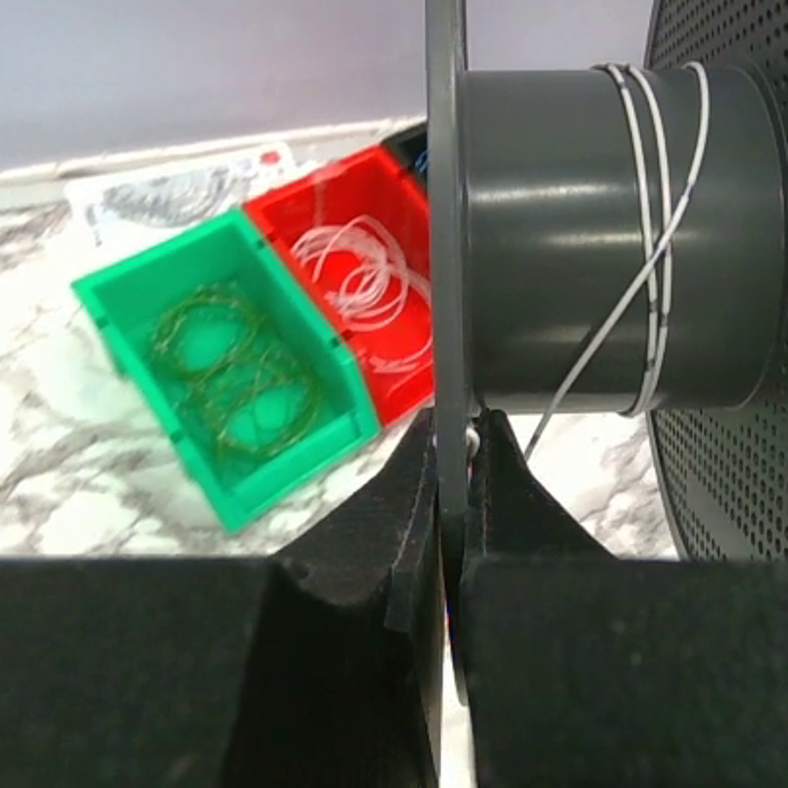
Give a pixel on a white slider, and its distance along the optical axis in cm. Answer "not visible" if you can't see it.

not visible

How far into the scene is the red plastic bin, counting from the camera? Answer "not visible" if you can't see it.

57.6cm.

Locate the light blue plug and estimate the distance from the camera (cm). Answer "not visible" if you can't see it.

not visible

